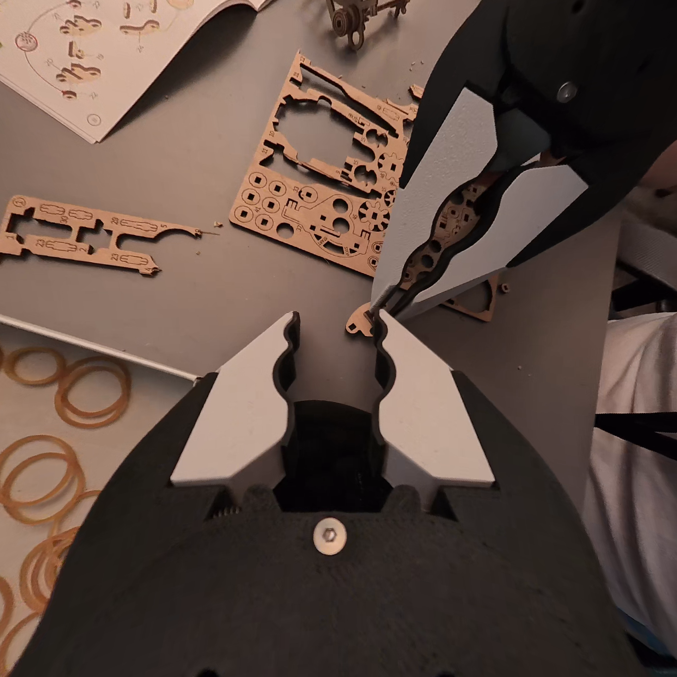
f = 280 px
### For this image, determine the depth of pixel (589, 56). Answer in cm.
9.8

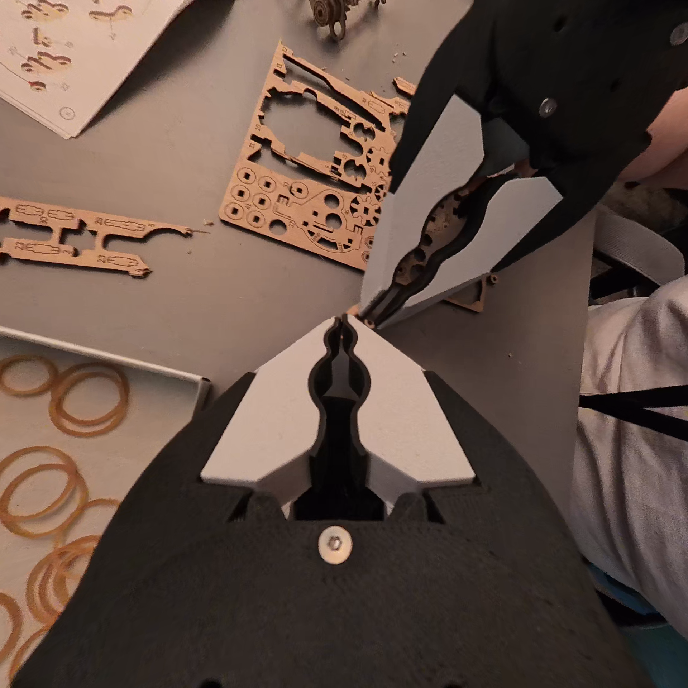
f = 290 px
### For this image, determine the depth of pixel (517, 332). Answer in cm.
21.5

